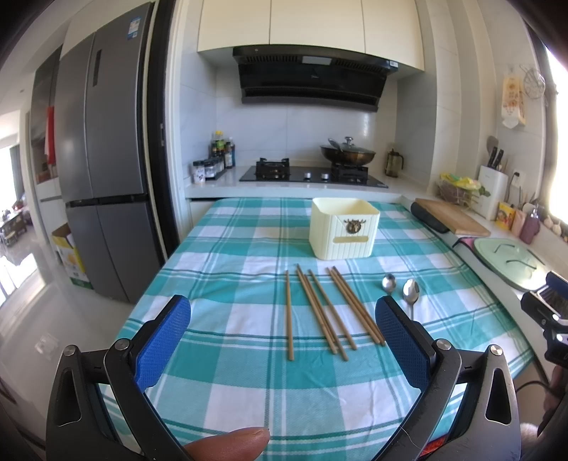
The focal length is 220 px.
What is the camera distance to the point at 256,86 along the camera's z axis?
108.2 cm

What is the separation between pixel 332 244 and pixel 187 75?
0.99 meters

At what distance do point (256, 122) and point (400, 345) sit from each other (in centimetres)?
148.5

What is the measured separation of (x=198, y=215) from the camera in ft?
3.28

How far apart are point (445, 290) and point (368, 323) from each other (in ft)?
0.83

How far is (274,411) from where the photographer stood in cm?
21.7

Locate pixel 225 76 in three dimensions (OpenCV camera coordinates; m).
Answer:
(-0.376, -1.062, 1.157)

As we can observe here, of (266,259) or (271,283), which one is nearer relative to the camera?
(271,283)

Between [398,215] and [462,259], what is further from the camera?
[398,215]

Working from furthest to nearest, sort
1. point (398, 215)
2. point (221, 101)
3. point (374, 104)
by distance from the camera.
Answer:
point (221, 101)
point (374, 104)
point (398, 215)

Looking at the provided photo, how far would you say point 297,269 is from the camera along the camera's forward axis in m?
0.51

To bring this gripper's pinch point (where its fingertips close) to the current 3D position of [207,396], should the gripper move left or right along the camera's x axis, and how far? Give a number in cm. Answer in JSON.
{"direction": "left", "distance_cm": 10.3}

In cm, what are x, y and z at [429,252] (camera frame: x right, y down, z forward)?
(46.0, 5.6, 57.2)

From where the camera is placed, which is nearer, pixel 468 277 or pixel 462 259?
pixel 468 277

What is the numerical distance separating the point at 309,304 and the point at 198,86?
1.18m

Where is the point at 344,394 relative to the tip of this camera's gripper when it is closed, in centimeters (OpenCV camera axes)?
(8.7, 18.7, 10.6)

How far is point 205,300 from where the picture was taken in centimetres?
40.1

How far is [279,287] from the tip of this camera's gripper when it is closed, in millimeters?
330

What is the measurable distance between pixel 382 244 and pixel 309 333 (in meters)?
0.41

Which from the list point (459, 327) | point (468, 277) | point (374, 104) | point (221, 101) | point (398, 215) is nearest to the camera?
point (459, 327)

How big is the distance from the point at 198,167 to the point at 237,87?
2.358ft

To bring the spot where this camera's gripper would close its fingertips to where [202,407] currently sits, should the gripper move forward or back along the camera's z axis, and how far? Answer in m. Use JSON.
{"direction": "forward", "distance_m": 0.079}

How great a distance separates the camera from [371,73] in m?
0.96

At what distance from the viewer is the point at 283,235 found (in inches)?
25.83

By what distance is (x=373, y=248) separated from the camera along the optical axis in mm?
600

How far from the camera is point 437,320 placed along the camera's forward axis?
0.34m

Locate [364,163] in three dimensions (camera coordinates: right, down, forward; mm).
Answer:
(449, -390, 1093)
